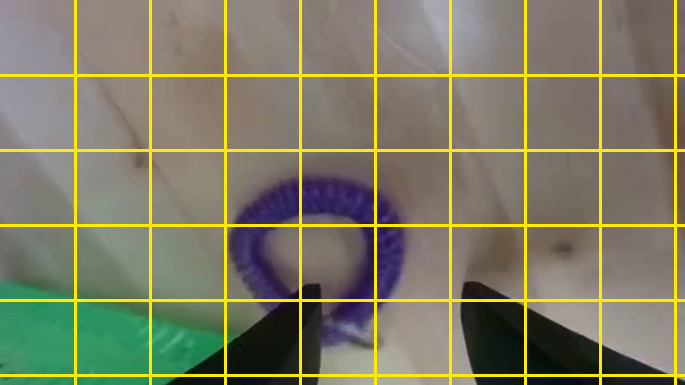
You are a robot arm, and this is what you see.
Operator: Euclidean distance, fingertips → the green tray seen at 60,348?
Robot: 12.0 cm
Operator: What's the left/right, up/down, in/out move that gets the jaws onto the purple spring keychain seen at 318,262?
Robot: left: 2.3 cm, up: 0.4 cm and forward: 2.0 cm
